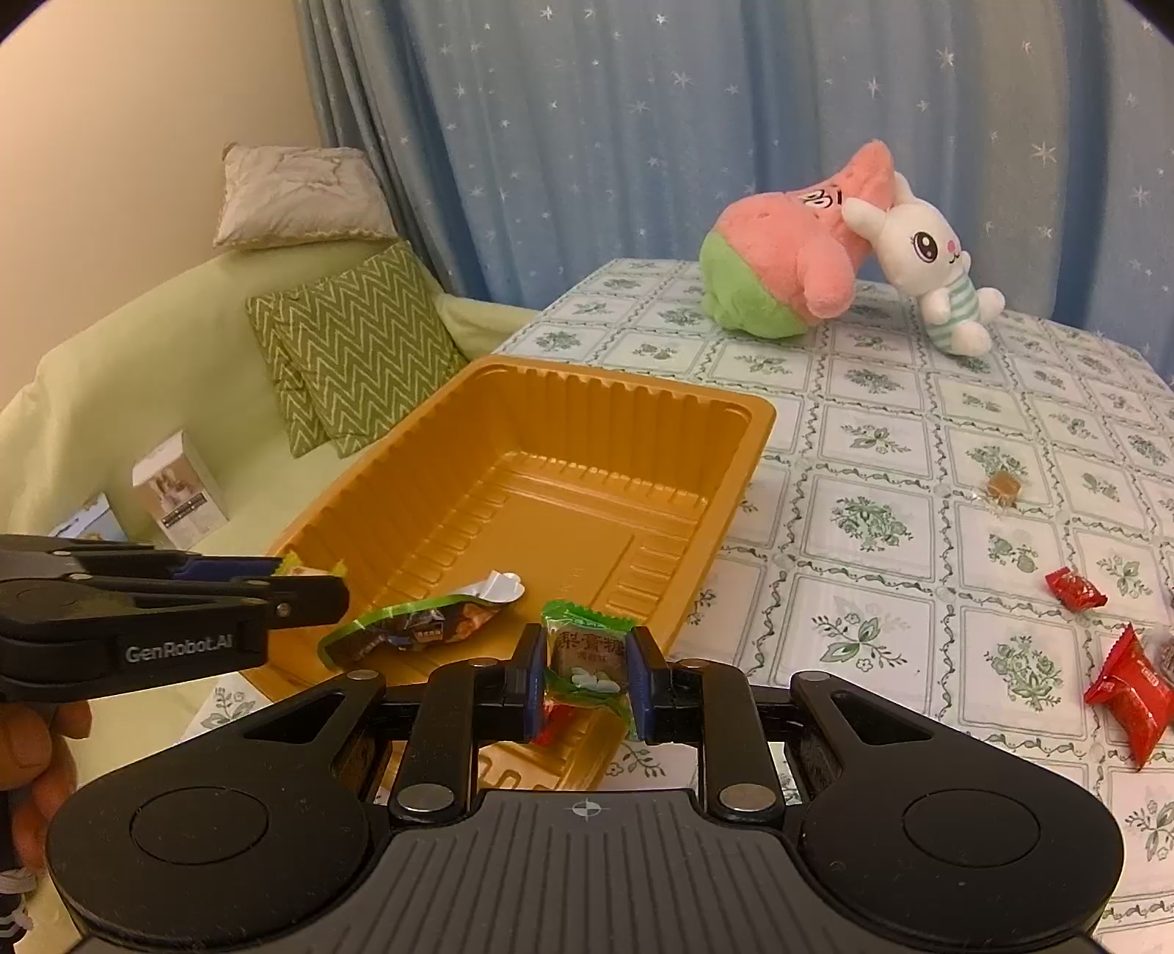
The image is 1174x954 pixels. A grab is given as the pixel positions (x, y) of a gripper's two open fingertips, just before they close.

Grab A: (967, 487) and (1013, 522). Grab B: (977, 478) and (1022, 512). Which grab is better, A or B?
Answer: B

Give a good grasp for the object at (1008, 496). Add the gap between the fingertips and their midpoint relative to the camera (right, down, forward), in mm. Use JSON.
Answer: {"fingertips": [[963, 495], [1035, 490]], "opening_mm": 70, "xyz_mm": [290, -11, 302]}

